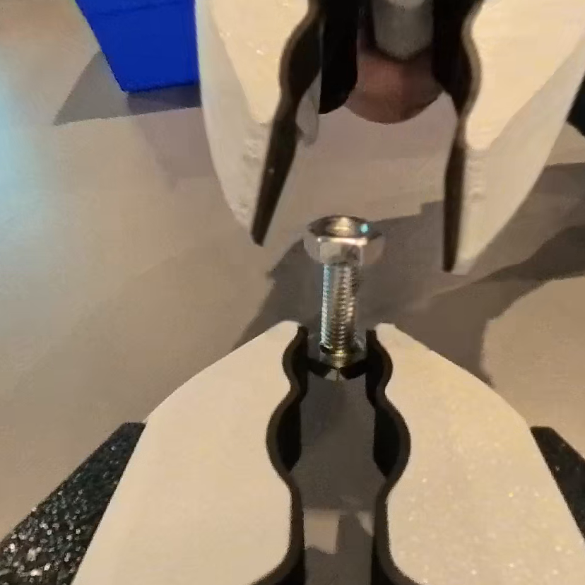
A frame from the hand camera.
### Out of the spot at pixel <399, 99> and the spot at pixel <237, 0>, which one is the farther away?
the spot at pixel <399, 99>

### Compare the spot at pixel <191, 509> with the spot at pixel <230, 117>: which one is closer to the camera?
the spot at pixel <191, 509>

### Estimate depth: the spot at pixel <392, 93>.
about 7.5 in

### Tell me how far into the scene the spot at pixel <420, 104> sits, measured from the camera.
about 7.6 in

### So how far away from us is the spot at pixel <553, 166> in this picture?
about 11.5 in

